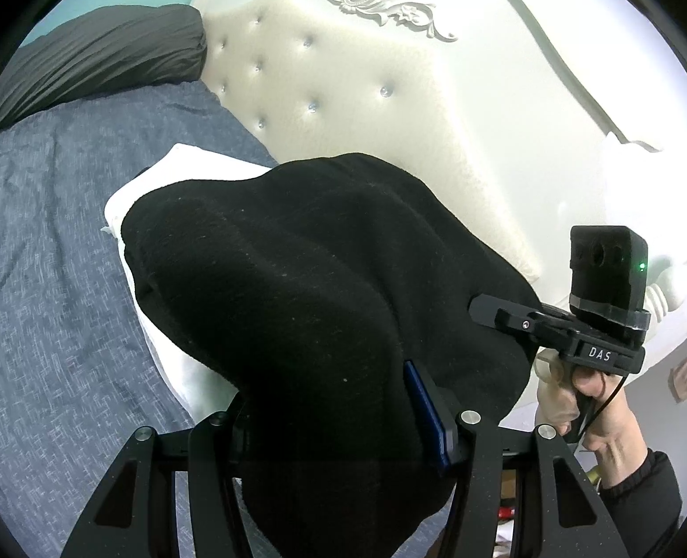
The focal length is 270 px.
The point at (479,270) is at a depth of 16 cm.
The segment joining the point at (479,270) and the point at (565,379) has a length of 13 cm.
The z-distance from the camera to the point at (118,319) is 22 cm.
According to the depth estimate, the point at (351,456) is 7 cm from the camera.
